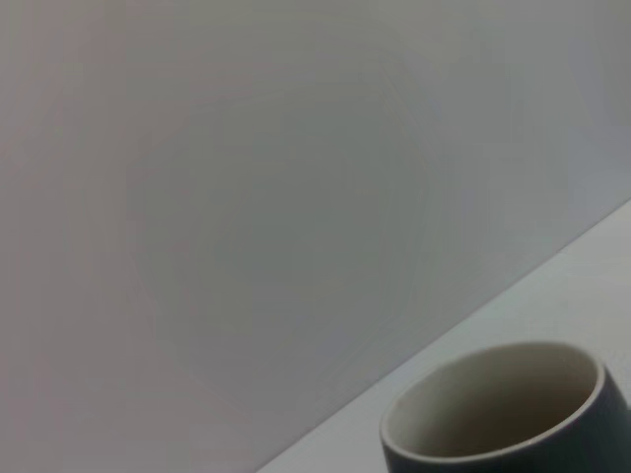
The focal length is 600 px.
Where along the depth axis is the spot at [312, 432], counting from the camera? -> The image puts the spot at [312, 432] at a depth of 488 mm.
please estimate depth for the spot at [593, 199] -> From the viewpoint of this photo, the spot at [593, 199] is 678 mm away.
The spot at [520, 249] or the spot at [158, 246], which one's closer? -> Out of the spot at [158, 246] and the spot at [520, 249], closest to the camera is the spot at [158, 246].
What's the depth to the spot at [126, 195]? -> The range from the camera to the spot at [126, 195] is 399 mm.
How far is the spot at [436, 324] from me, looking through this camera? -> In camera coordinates, the spot at [436, 324] has a depth of 559 mm.
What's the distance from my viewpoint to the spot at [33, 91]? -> Seen from the camera, the spot at [33, 91] lies at a depth of 367 mm.
